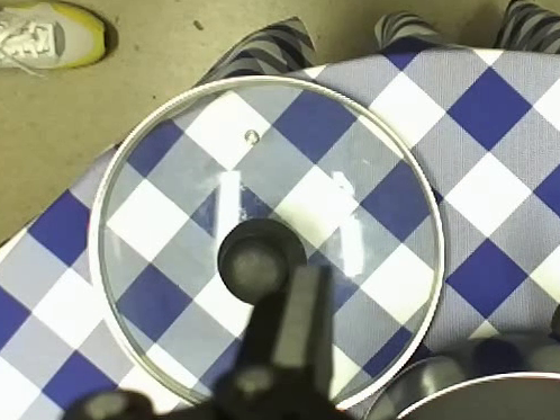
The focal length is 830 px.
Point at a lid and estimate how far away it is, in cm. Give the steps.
Pixel: (261, 181)
Opposite edges: (90, 233), (442, 246)
Apparent size = √((442 - 90)² + (246 - 233)²) = 352 px
Actual size ≈ 25.3 cm
Depth = focal length · actual size / apparent size = 830 · 25.3 / 352 = 59.7 cm
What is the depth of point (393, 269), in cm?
58.4
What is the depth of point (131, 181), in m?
0.589
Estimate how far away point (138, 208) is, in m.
0.592
